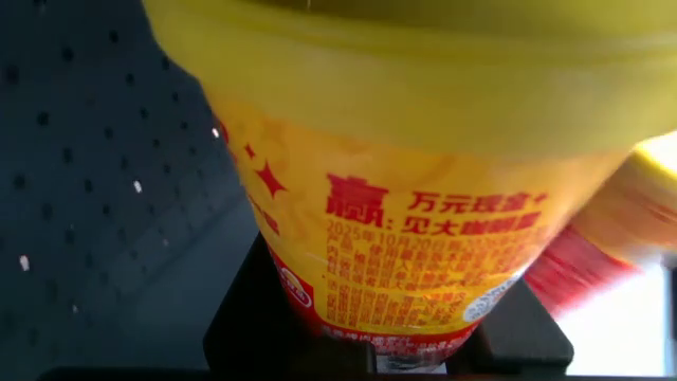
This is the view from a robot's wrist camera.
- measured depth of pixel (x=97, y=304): 10.1 inches.
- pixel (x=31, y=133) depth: 6.7 inches.
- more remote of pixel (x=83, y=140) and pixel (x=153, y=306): Pixel (x=153, y=306).
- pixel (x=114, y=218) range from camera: 9.3 inches.
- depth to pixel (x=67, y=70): 6.8 inches.
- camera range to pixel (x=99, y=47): 7.1 inches.
